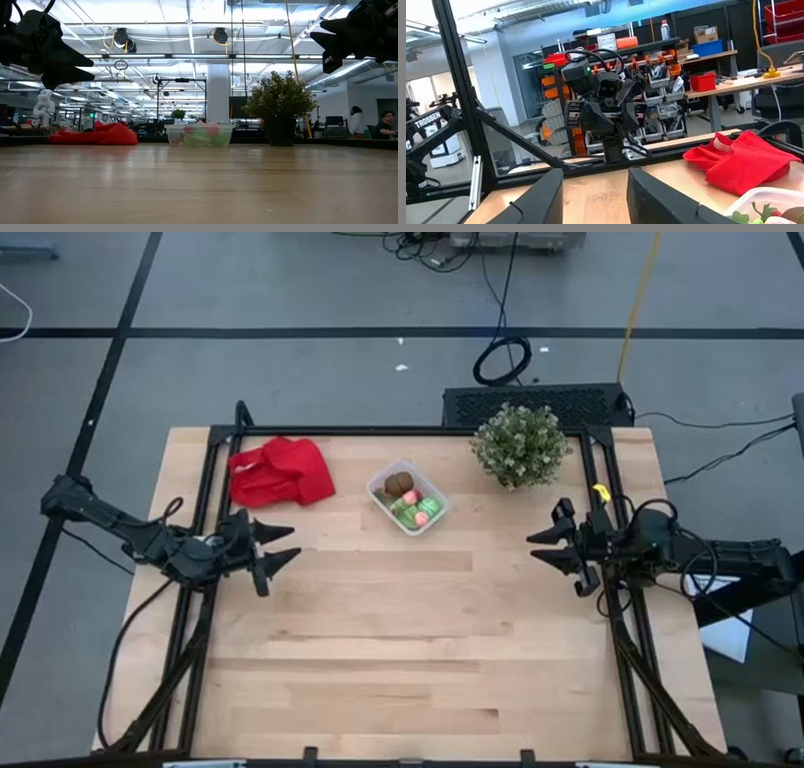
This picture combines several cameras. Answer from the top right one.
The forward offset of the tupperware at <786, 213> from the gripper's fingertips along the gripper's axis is 7.8 inches.
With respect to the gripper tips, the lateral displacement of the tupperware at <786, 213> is 10.4 inches right.
